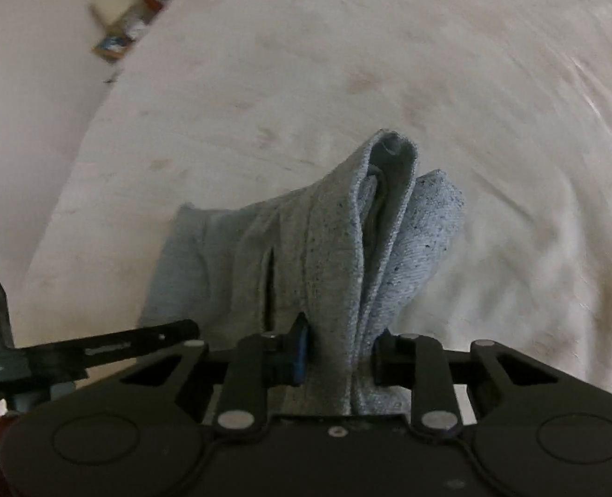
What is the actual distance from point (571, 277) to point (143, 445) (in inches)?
8.38

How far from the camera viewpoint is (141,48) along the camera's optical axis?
95.8cm

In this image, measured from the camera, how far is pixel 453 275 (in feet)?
0.65

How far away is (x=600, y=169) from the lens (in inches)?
6.38

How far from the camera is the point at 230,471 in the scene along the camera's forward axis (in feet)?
0.15

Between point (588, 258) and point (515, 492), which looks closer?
point (515, 492)

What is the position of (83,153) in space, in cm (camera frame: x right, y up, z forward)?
(-62.9, 25.9, 79.2)

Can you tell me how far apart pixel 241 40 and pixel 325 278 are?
1.771ft

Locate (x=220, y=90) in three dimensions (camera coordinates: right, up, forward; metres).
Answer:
(-0.126, 0.225, 0.449)

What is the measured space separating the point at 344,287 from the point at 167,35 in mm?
1065

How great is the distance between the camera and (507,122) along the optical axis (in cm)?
21.0

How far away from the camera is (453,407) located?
0.192 feet

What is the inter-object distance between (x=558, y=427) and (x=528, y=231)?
17.0cm

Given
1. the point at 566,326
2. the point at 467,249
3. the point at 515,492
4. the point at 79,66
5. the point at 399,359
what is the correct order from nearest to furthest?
the point at 515,492, the point at 399,359, the point at 566,326, the point at 467,249, the point at 79,66

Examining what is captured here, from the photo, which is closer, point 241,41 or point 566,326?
point 566,326

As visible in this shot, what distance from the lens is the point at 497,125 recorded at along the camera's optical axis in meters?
0.21

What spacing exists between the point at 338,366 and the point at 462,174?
17.0cm

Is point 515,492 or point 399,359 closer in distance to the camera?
point 515,492

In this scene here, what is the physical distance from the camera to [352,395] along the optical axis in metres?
0.11

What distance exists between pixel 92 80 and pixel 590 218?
2205 mm

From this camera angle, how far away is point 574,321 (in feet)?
0.48

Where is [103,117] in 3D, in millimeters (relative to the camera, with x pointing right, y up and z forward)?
(-603, 377, 828)

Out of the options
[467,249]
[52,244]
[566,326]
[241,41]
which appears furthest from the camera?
[52,244]
